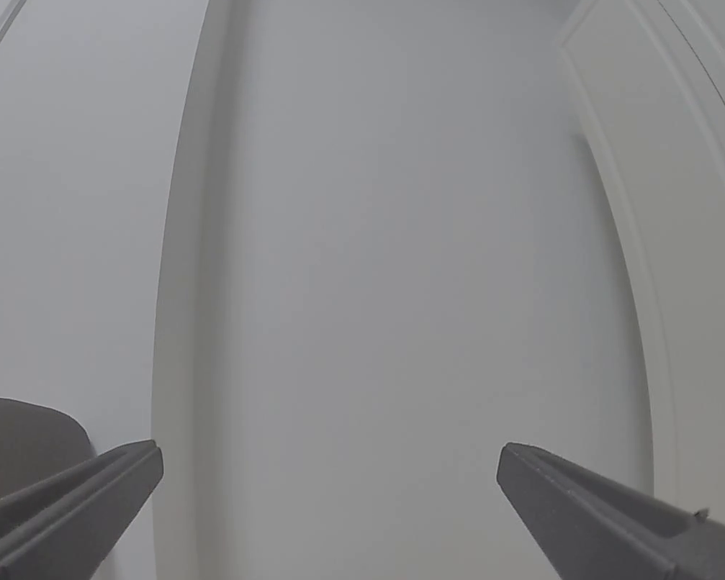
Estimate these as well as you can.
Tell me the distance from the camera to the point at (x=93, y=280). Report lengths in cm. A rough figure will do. 53 cm
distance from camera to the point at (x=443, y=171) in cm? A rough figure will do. 106 cm
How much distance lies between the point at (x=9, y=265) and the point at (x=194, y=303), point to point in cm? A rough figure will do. 40 cm
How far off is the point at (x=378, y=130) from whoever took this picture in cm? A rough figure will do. 105 cm
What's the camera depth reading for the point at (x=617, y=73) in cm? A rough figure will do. 78 cm
